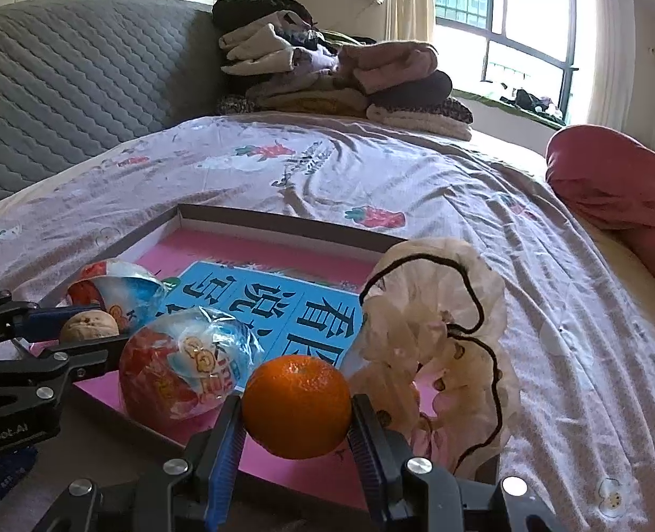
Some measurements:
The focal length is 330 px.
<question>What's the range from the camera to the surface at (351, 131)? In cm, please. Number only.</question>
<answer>77.0</answer>
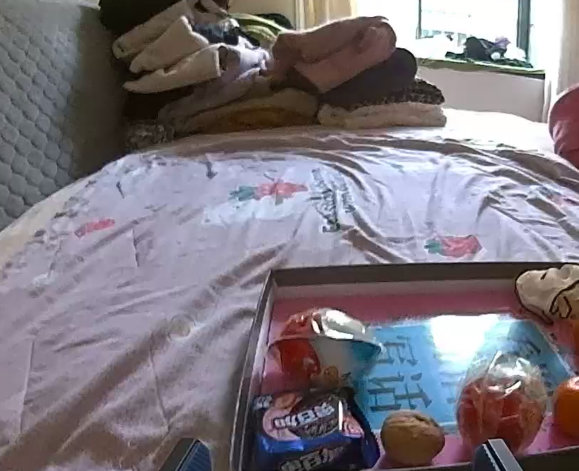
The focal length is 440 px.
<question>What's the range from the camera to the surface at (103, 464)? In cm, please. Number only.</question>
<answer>23.0</answer>
